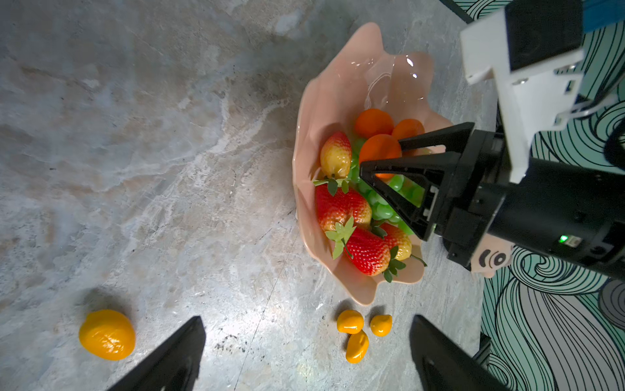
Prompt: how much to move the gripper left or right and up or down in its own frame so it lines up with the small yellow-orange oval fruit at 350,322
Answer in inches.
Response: Shift 2 in to the right and 6 in down.

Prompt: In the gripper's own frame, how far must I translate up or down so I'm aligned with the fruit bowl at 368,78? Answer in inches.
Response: The up/down move of the end effector in its own frame that lines it up with the fruit bowl at 368,78 is 4 in up.

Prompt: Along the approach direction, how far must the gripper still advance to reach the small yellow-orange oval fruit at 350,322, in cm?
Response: 12 cm forward.

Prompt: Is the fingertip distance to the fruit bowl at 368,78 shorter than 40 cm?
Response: yes

